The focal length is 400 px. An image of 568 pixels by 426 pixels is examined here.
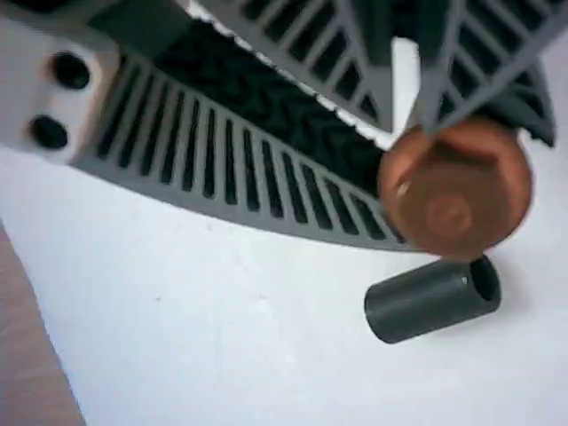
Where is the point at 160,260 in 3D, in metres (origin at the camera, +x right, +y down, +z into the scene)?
(-0.065, 0.025, 0.211)

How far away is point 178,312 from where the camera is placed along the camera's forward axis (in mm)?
205

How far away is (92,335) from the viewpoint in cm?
18.8

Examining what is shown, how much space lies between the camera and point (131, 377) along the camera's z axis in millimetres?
188

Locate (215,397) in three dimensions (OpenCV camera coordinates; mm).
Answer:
(-34, 90, 197)

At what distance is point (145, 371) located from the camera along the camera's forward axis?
7.52 inches

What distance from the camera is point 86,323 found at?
0.189m

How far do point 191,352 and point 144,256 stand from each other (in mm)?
55

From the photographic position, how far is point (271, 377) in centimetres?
21.0

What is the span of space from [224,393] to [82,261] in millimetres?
95

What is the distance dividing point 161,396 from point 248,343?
4.8 cm

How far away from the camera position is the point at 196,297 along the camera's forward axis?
211 millimetres

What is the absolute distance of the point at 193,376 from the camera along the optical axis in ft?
0.648

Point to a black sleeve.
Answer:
(431, 299)

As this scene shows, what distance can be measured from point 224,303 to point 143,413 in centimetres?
6.2
